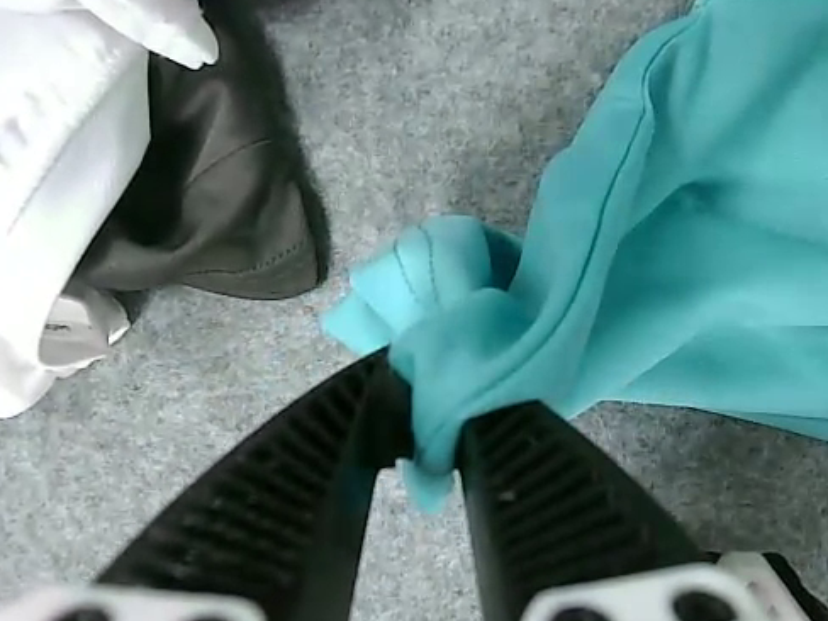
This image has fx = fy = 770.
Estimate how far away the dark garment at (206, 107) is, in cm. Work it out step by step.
Real size ≈ 8.9 cm
Endpoints: (196, 288), (212, 3)
Size in pixels = √((212 − 196)² + (288 − 3)²) = 285 px
Depth = focal length × real size ÷ size in pixels = 770 × 8.9 ÷ 285 = 24.0 cm
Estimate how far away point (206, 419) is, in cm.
26.7
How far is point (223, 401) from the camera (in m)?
0.27
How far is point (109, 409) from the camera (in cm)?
27.2
